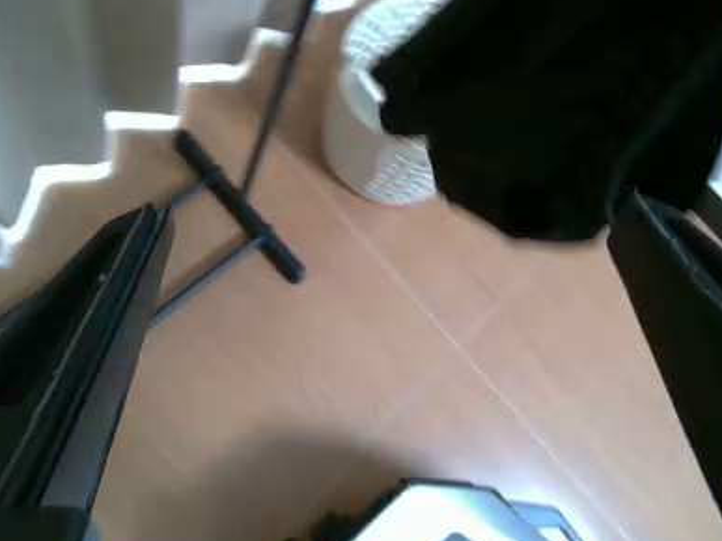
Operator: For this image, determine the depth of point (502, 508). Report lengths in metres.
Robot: 1.01 m
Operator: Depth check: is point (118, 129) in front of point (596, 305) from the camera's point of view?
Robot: yes
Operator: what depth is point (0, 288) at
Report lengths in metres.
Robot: 1.10 m
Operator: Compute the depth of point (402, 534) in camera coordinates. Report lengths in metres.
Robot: 0.94 m
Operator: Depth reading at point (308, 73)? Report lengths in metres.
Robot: 1.43 m
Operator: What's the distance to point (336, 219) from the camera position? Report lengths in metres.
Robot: 1.35 m
